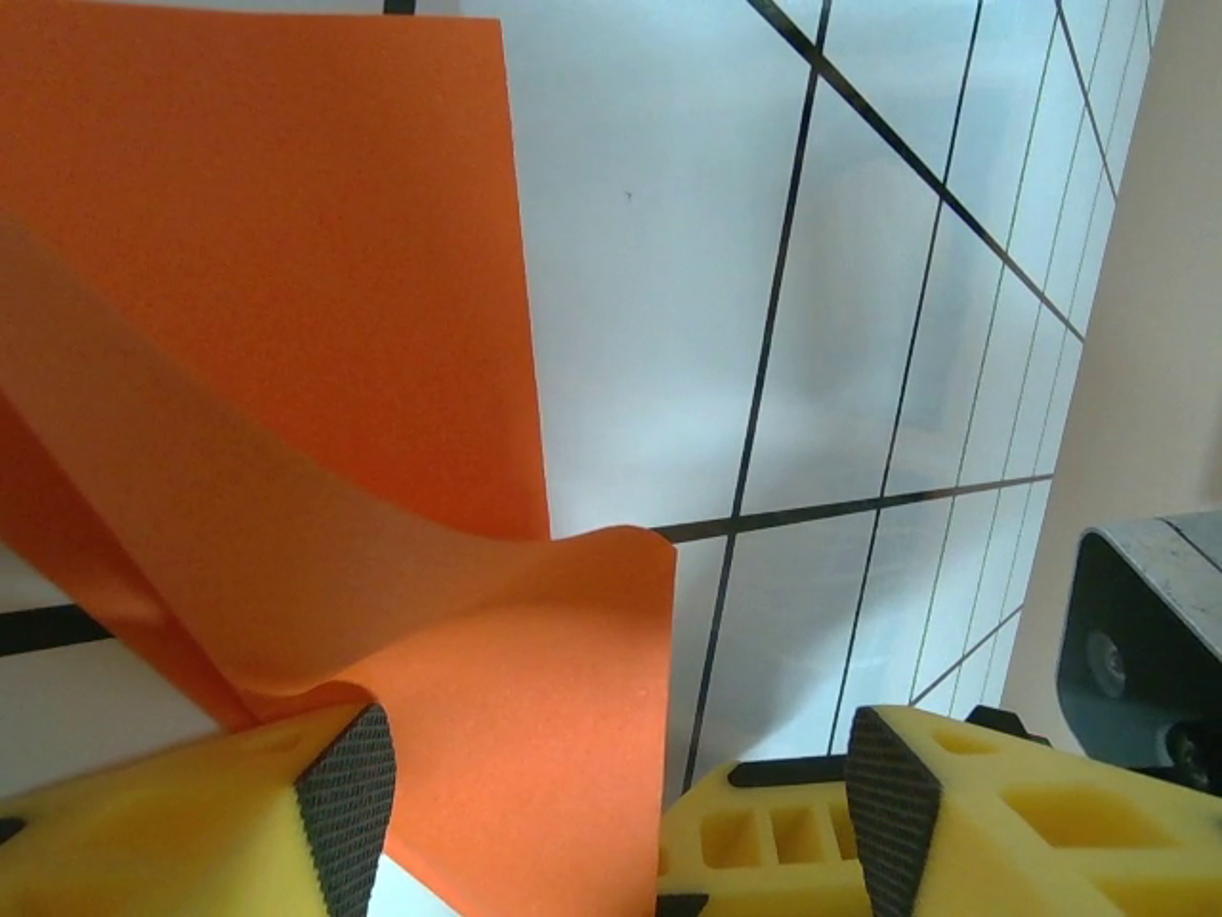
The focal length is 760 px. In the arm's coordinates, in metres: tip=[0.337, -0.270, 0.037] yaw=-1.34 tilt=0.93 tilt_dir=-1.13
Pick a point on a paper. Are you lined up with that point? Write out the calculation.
Paper: pixel (287, 344)
Going straight down, the gripper lands at: (546, 702)
Error right in the image ≈ -0.022 m
Error up in the image ≈ 0.049 m
Image right, in the arm's axes = (cos(yaw), sin(yaw)) = (cos(-1.34), sin(-1.34)) = (0.229, -0.973)
Image up, in the arm's axes = (-sin(yaw), cos(yaw)) = (0.973, 0.229)
Move = error right × image right + error up × image up = -0.022 × (0.229, -0.973) + 0.049 × (0.973, 0.229) = (0.043, 0.033) m
New position = tip + move = (0.337, -0.270) + (0.043, 0.033) = (0.380, -0.237) m
Distance to move = √(0.043² + 0.033²) = 0.054 m
Lined up (within 0.02 m)? 0.054 ≥ 0.02, so no
